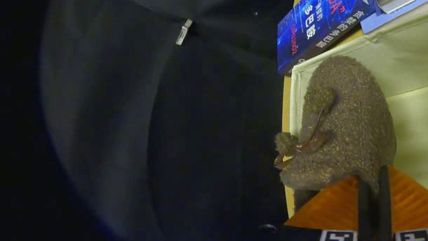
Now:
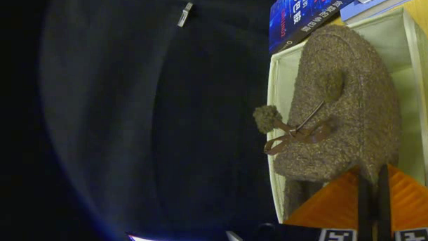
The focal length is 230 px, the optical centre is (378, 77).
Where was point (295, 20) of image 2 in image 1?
[308, 35]
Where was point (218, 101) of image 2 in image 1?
[219, 126]
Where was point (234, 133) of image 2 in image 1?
[238, 160]
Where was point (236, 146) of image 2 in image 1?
[239, 175]
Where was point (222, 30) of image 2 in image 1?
[223, 50]
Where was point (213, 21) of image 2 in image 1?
[214, 40]
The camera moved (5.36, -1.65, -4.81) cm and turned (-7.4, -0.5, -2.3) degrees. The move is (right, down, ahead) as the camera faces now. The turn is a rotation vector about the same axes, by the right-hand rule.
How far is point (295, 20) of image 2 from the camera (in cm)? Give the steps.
Match in image 1: (308, 35)
Lens distortion: too large to triangulate
Estimated depth ≈ 48.0 cm
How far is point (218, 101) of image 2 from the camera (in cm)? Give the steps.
Match in image 1: (219, 126)
Lens distortion: too large to triangulate
Estimated depth ≈ 71.0 cm
